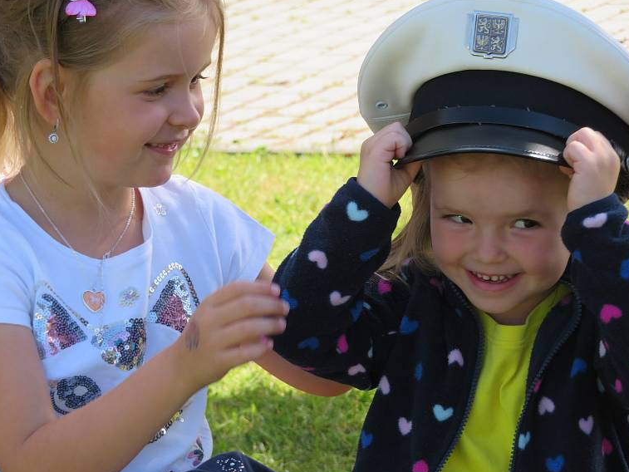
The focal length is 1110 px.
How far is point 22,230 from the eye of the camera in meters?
2.43

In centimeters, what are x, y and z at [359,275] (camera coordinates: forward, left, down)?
(222, -9, 8)

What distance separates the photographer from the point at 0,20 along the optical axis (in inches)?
96.5

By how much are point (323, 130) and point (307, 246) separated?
12.3 feet

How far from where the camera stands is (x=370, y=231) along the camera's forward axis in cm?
217

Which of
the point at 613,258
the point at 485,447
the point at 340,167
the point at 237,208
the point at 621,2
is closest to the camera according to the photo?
the point at 613,258

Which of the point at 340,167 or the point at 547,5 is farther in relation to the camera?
the point at 340,167

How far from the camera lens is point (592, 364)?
2.23m

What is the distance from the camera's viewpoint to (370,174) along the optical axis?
219cm

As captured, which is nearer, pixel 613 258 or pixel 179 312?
pixel 613 258

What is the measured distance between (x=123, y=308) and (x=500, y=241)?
34.5 inches

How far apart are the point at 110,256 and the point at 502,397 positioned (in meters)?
0.93

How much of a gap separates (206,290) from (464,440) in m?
0.73

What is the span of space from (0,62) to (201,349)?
0.92 metres

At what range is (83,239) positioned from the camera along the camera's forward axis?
8.25 ft

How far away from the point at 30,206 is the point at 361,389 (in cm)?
84

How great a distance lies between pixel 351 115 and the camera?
6.14 m

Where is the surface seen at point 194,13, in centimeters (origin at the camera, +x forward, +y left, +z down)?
(239, 26, -48)

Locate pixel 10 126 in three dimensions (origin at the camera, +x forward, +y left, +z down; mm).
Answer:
(2596, 708, -255)

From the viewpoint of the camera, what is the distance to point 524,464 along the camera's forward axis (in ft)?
7.29

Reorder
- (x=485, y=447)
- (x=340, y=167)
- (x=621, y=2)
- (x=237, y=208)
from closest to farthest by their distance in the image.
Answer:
(x=485, y=447)
(x=237, y=208)
(x=340, y=167)
(x=621, y=2)

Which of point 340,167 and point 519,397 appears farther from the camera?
point 340,167

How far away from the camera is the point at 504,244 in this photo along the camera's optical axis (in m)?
2.14
